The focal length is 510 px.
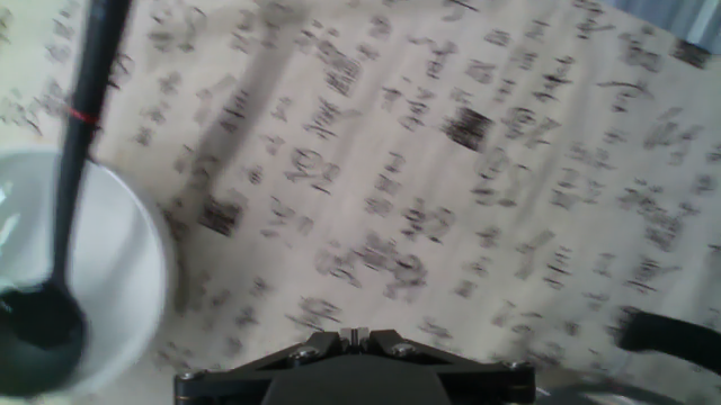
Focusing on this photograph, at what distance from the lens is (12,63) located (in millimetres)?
449

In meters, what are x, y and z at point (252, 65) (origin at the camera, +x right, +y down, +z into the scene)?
(-0.097, -0.115, 0.446)

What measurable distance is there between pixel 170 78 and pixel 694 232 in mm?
476

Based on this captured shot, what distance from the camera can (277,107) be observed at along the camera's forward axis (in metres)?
0.447

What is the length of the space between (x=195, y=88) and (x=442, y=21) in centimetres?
22.3

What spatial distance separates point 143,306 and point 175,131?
0.497 feet

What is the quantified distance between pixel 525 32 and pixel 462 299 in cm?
23.9

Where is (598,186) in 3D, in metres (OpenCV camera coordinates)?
(0.204, -0.010, 0.445)

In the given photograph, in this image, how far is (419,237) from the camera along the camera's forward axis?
449 millimetres

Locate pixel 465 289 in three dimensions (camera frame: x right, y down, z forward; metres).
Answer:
(0.090, 0.081, 0.449)

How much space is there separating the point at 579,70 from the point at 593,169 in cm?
8.7

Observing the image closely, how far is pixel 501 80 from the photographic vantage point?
0.444m

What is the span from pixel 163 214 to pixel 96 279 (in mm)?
77

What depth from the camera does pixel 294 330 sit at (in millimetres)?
455

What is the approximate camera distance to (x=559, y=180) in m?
0.445

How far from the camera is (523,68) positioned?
443 millimetres

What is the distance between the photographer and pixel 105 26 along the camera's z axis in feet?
1.089

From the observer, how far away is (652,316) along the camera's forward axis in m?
0.343
